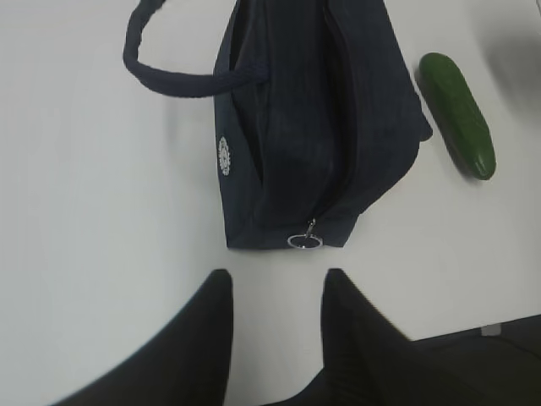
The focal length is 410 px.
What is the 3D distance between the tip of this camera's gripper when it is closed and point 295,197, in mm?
183

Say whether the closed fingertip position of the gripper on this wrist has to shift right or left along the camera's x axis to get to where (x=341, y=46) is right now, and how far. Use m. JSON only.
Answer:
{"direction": "right", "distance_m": 0.046}

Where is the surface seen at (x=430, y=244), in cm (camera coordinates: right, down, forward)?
(17.4, 6.1, 45.5)

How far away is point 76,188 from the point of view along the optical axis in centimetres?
41.7

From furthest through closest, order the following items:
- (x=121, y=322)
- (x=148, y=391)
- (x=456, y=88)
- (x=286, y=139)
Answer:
(x=456, y=88) > (x=121, y=322) > (x=286, y=139) > (x=148, y=391)

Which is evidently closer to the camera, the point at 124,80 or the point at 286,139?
the point at 286,139

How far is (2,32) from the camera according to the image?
472mm

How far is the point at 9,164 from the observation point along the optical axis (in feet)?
1.363

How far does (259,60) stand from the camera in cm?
27.0

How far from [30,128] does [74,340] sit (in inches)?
8.63

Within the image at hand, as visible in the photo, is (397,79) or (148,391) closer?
(148,391)

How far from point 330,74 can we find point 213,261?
0.714ft

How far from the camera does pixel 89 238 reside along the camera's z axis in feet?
1.314

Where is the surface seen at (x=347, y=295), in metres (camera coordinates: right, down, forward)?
(0.018, 0.026, 0.099)

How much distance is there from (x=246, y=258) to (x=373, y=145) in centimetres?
19.4

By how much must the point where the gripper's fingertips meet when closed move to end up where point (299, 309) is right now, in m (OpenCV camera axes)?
(0.026, 0.086, 0.286)

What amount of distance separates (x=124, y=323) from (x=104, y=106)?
0.231 meters

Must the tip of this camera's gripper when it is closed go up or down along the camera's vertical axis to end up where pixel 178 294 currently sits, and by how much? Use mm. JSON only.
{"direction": "down", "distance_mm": 69}

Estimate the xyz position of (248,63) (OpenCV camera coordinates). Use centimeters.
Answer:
(-1.5, -8.3, 27.6)

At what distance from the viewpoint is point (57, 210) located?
15.98 inches

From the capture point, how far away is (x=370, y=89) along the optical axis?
28.1 cm

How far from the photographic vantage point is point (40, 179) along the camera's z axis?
0.415 m

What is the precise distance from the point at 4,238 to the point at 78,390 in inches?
6.07

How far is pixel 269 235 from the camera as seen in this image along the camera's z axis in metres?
0.357

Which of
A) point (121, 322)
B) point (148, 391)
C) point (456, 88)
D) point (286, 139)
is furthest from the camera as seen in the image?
point (456, 88)

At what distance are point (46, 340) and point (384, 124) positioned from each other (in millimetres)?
331

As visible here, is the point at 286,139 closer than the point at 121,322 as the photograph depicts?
Yes
